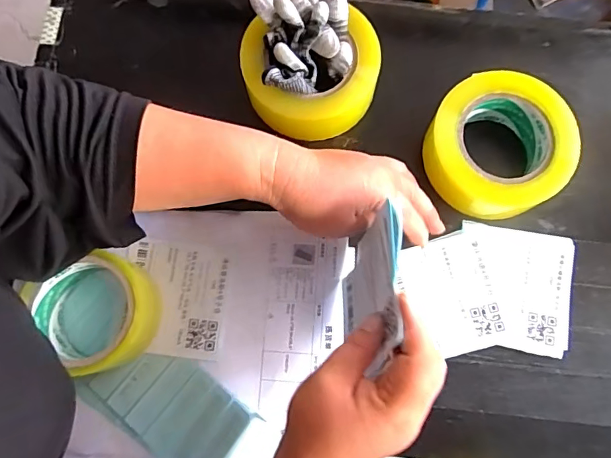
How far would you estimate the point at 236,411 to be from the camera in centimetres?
38.0

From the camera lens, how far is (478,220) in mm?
428

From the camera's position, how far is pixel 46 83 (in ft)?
1.059

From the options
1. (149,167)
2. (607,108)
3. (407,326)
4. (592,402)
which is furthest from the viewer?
(607,108)

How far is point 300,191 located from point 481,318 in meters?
0.206

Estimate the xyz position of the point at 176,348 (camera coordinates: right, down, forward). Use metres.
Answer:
(-0.113, 0.105, 0.410)

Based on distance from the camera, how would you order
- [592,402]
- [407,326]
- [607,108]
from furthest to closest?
[607,108] → [592,402] → [407,326]

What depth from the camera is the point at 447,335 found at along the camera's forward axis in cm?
40.7

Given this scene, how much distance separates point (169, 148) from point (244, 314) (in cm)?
16.2

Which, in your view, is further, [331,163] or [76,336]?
[76,336]

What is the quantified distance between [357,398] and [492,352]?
188 mm

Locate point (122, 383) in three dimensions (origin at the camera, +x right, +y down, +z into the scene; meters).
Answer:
(-0.157, 0.134, 0.405)

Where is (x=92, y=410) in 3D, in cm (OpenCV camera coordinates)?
(-18.2, 15.5, 40.1)

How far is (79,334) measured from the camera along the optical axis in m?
0.416

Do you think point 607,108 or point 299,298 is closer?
point 299,298

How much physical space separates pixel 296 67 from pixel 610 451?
431mm

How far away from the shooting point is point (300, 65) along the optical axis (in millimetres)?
405

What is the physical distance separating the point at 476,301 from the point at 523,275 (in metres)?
0.051

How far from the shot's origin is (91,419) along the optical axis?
1.312 ft

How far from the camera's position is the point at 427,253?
422 millimetres

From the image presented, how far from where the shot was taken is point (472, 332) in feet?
1.328

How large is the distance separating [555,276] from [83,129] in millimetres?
405

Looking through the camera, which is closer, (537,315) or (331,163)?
(331,163)
